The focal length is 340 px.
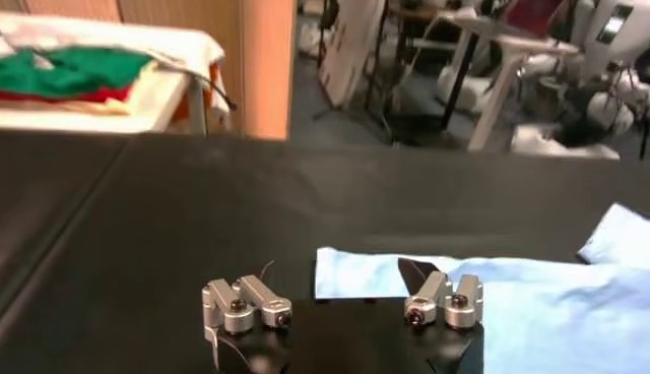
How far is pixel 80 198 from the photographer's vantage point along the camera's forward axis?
0.348m

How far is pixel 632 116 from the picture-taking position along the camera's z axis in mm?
1723

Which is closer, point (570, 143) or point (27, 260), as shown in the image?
point (27, 260)

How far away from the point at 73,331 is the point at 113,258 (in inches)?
2.69

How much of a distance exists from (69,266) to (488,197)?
18.53 inches

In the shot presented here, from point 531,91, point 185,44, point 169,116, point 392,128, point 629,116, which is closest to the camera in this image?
point 169,116

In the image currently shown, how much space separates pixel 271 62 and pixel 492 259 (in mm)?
1309

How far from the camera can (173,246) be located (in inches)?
12.42

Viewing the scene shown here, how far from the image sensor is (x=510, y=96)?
10.939 feet

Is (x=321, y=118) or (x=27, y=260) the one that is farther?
(x=321, y=118)

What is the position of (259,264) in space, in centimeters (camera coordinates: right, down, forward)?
(-6.2, 7.1, 31.3)

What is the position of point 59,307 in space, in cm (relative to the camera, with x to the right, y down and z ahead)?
(-20.6, 9.2, 25.5)

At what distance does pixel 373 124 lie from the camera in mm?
2430

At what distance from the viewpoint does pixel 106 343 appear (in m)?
0.240

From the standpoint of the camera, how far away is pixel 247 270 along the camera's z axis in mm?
305

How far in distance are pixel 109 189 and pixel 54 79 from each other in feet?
0.830

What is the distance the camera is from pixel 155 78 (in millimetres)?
617

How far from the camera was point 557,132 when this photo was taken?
6.591 feet

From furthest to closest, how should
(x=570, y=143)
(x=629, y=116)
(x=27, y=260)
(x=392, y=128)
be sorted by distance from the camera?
(x=392, y=128) > (x=570, y=143) > (x=629, y=116) > (x=27, y=260)

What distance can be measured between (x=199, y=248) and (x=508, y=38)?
160.0cm

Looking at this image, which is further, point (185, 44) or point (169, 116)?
point (185, 44)

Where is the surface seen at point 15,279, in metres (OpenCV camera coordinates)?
(-0.251, 0.074, 0.268)

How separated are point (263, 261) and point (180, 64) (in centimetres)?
54.9
